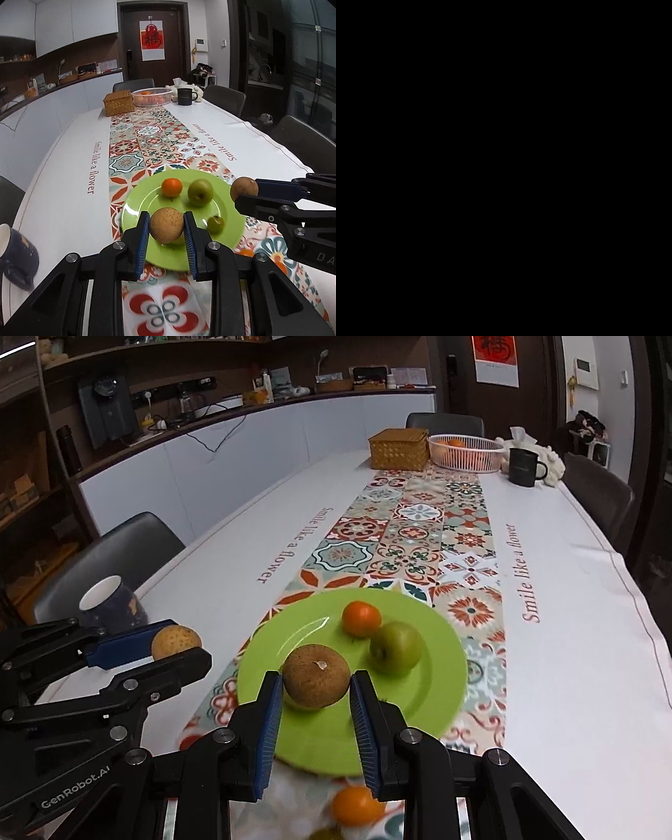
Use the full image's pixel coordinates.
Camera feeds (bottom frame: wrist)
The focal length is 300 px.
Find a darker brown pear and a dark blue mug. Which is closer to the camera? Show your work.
Darker brown pear: pixel (316, 675), depth ≈ 10.8 cm
Dark blue mug: pixel (112, 604), depth ≈ 33.2 cm
Comparison: 10.8 < 33.2
Answer: darker brown pear
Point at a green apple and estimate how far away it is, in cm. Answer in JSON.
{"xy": [396, 647], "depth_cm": 25.0}
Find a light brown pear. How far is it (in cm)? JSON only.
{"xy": [176, 640], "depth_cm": 14.4}
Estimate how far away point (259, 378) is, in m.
1.45
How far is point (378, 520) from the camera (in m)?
0.55
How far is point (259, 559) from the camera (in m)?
0.50
